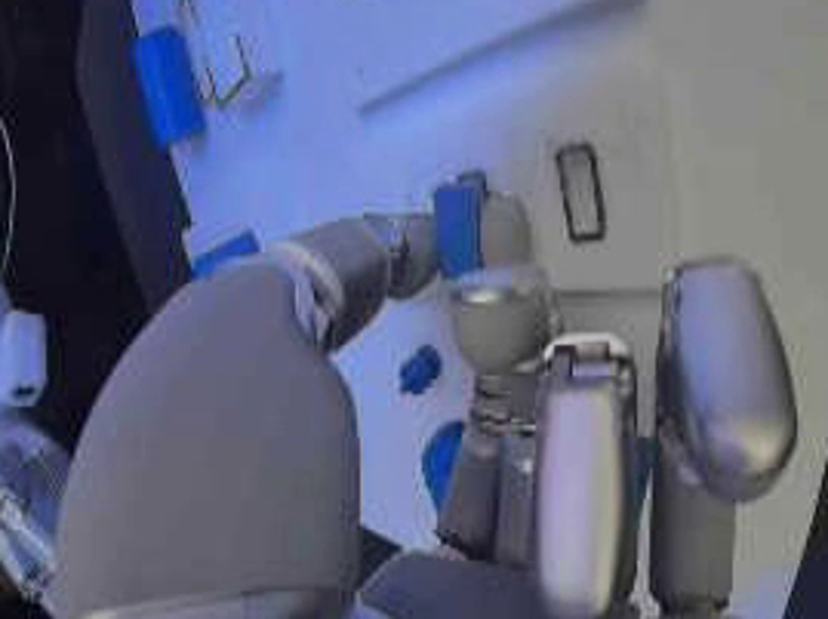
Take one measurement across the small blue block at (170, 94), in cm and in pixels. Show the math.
Real span ≈ 5.7 cm
Edge pixels: (154, 33), (181, 137)
Apparent span = √((181 - 154)² + (137 - 33)²) = 107 px
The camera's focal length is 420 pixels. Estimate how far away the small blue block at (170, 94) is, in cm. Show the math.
Depth = focal length · real span / apparent span = 420 · 5.7 / 107 = 22.4 cm
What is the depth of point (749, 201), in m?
0.088
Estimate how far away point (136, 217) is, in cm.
40.2
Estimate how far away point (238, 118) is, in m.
0.207
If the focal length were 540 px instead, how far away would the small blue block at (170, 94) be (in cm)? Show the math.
Depth = focal length · real span / apparent span = 540 · 5.7 / 107 = 28.8 cm
